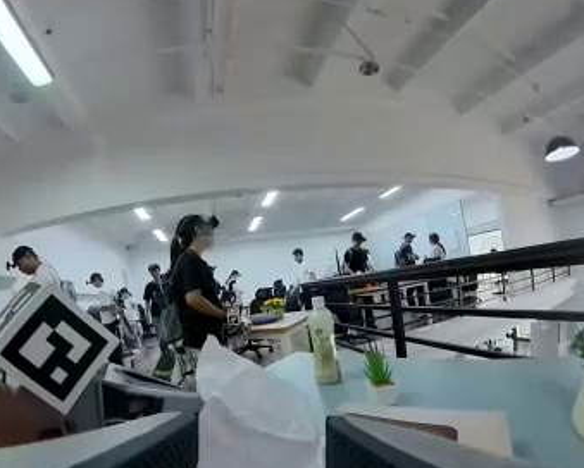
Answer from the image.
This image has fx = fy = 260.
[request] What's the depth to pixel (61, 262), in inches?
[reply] Roughly 129.0 in.
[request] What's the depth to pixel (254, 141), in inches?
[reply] Roughly 123.2 in.
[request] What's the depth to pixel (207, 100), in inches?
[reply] Roughly 123.2 in.
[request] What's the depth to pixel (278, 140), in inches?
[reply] Roughly 126.9 in.
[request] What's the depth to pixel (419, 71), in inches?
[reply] Roughly 141.6 in.
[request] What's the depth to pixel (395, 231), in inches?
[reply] Roughly 219.6 in.
